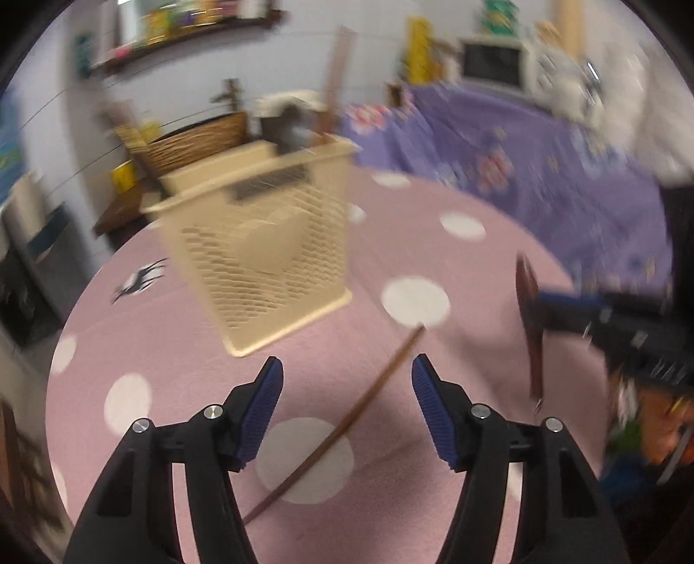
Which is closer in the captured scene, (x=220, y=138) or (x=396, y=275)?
(x=396, y=275)

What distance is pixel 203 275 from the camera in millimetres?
146

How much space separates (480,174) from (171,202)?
0.878 m

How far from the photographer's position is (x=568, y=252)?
20.89 inches

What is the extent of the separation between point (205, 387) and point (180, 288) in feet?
0.504

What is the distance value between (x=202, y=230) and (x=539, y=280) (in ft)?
1.208

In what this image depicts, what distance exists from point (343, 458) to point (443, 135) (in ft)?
3.426

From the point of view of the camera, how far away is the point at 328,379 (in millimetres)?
209

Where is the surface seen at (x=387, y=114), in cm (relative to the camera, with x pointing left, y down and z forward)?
(-12.2, -54.7, 68.7)

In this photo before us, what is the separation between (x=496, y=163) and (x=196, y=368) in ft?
2.878

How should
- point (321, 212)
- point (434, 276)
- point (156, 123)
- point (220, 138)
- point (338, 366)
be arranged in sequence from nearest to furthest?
point (321, 212) < point (338, 366) < point (434, 276) < point (220, 138) < point (156, 123)

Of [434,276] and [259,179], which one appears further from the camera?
[434,276]

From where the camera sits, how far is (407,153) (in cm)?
73.9

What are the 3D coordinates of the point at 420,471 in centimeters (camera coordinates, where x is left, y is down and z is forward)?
(-5.1, 12.7, 15.1)

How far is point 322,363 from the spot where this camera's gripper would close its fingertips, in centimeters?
9.6

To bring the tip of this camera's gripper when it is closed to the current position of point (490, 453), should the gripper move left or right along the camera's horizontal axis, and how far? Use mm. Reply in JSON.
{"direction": "right", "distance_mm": 40}

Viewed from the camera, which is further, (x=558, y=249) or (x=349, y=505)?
(x=558, y=249)

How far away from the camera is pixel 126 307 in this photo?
268 millimetres

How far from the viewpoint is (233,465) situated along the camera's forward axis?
62mm

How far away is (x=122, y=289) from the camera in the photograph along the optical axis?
294 millimetres

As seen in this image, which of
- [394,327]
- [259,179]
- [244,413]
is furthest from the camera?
[394,327]

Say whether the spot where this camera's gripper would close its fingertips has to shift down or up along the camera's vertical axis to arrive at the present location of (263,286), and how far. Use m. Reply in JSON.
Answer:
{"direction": "up", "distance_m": 0.038}

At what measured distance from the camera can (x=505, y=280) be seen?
0.288 meters

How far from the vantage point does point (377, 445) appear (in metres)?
0.169

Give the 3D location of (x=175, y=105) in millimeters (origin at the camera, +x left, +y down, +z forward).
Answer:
(690, -747, 701)

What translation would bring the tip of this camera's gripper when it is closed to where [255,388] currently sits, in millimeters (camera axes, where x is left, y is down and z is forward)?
(34, 1, -41)

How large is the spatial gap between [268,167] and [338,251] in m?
0.093
